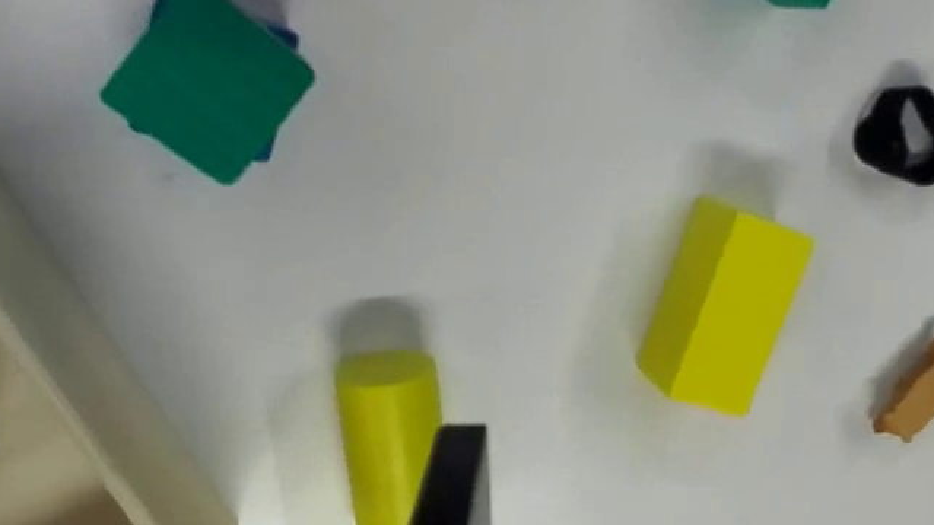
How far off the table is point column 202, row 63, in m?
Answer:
approximately 0.091m
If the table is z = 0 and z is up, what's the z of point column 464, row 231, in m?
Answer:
approximately 0.000m
